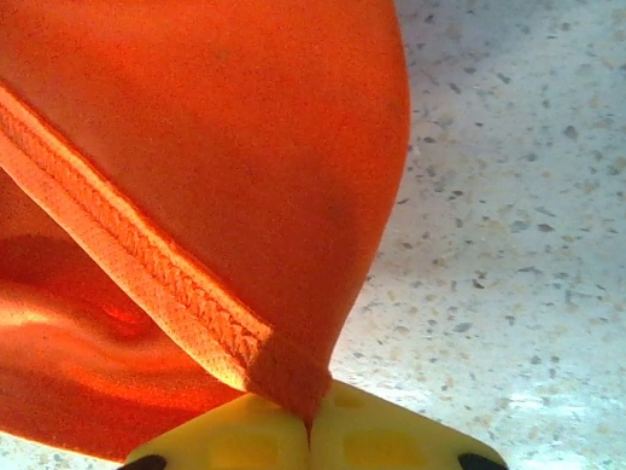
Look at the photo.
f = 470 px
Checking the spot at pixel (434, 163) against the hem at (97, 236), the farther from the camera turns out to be the spot at pixel (434, 163).
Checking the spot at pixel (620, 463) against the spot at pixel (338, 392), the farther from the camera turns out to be the spot at pixel (620, 463).
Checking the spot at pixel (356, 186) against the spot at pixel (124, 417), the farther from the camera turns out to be the spot at pixel (124, 417).
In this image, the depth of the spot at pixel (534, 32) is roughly 116 mm.
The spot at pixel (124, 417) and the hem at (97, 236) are 66 mm apart.
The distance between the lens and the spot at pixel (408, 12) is 122 mm.
